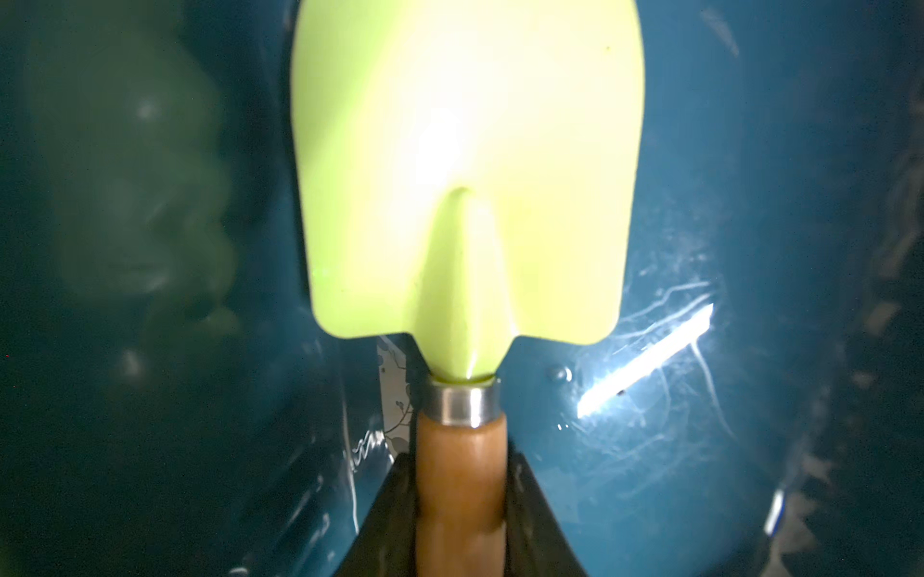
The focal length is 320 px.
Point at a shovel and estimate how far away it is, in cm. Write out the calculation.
Location: (465, 175)
Edges: (309, 288), (621, 288)
Apparent span = 621 − 309 = 312 px
Actual span ≈ 7.0 cm
Depth = focal length × actual span ÷ apparent span = 320 × 7.0 ÷ 312 = 7.2 cm
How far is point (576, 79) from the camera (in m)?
0.062
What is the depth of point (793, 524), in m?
0.095
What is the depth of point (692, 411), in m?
0.090
